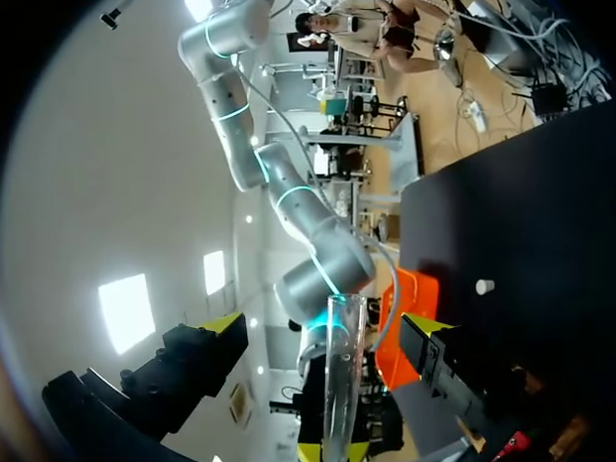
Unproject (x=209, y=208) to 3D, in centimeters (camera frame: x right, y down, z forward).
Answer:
(-150.5, -35.0, 297.4)

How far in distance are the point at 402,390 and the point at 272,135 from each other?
5964 millimetres

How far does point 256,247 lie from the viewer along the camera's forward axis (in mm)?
5031

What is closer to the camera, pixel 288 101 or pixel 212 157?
pixel 212 157

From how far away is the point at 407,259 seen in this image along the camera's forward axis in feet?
1.854

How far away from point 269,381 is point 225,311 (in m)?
3.302

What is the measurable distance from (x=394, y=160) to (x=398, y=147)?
214mm

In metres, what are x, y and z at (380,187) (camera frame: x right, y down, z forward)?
(1.188, -0.723, 3.296)

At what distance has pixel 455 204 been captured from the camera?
0.327 meters

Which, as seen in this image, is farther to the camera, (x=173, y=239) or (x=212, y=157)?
(x=212, y=157)

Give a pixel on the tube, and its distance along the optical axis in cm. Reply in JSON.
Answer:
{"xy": [342, 379], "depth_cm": 9.4}

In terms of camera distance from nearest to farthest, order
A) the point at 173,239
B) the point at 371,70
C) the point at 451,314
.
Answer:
1. the point at 451,314
2. the point at 173,239
3. the point at 371,70

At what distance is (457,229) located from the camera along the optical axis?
12.70 inches

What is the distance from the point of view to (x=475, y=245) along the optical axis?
0.874 ft

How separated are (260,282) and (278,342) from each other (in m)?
1.681

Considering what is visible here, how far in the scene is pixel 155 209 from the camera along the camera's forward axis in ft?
5.758

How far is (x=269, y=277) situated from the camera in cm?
508.8

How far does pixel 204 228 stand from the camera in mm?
2825
